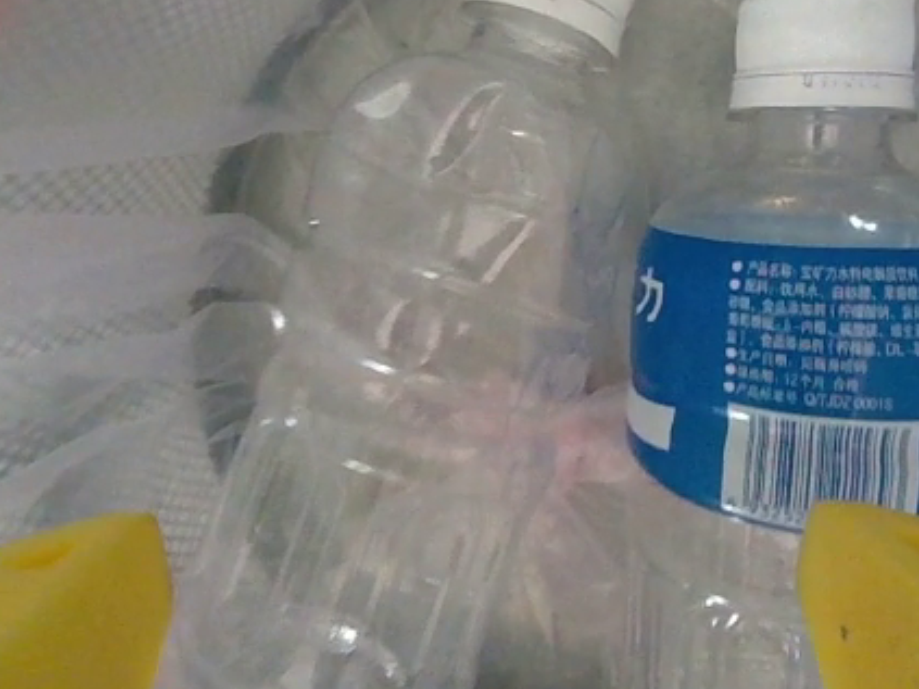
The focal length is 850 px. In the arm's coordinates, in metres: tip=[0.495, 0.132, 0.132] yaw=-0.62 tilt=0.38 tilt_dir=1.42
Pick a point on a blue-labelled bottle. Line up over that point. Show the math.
Blue-labelled bottle: at (809, 357)
Going straight down, the gripper lands at: (563, 331)
Offset right in the picture: about 0.043 m
Offset up in the picture: about 0.010 m, ignoring height (the point only appears below the landing spot because of the viewpoint)
Picture right, in the arm's axes = (cos(yaw), sin(yaw)) = (cos(-0.62), sin(-0.62)) = (0.814, -0.581)
Picture up, in the arm's axes = (-sin(yaw), cos(yaw)) = (0.581, 0.814)
Move = offset right * picture right + offset up * picture up = 0.043 * (0.814, -0.581) + 0.010 * (0.581, 0.814) = (0.041, -0.017) m
Target = tip + move = (0.495, 0.132) + (0.041, -0.017) = (0.536, 0.115) m
Length of the move = sqrt(0.041^2 + (-0.017)^2) = 0.044 m
Lined up before moving (within 0.02 m)? 0.044 >= 0.02, so no
